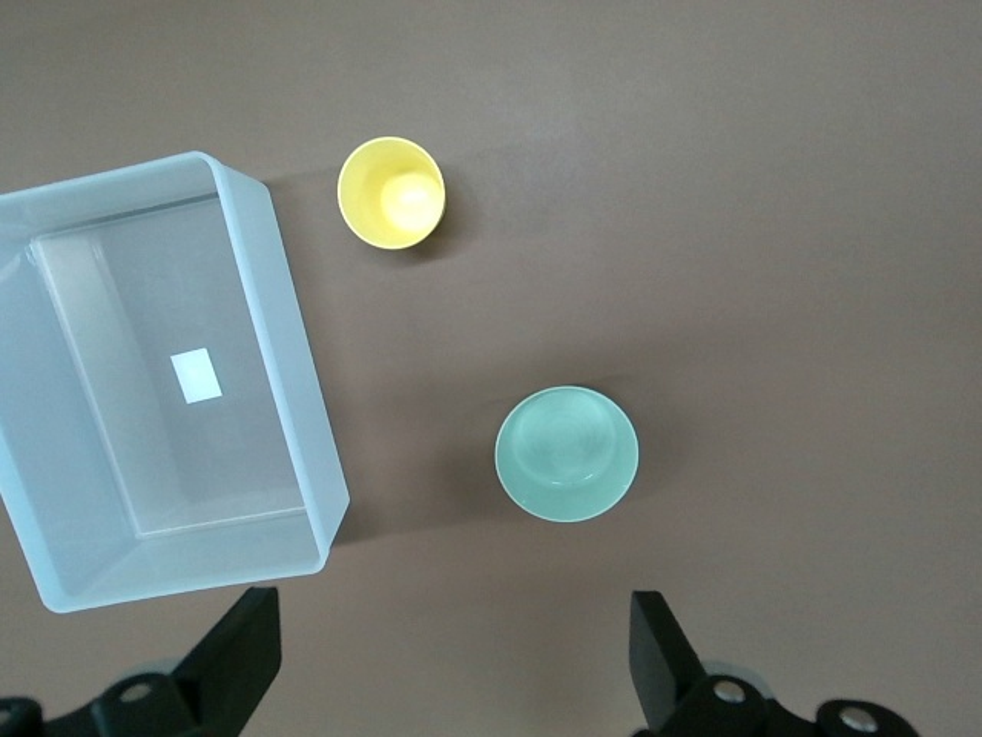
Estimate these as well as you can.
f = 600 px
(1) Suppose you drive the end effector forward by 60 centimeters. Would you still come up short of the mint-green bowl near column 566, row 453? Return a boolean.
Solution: false
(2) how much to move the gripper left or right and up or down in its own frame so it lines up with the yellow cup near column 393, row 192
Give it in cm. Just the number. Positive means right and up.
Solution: (-7.5, 18.4)
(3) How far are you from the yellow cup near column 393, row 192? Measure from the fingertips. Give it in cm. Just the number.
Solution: 40.1
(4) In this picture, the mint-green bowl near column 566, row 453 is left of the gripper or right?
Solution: right
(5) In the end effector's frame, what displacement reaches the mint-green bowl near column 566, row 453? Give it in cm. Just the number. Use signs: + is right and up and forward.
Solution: (7.4, -4.2, 37.3)
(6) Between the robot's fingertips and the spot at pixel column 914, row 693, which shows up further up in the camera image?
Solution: the robot's fingertips
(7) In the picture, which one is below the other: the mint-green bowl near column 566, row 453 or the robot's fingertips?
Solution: the robot's fingertips
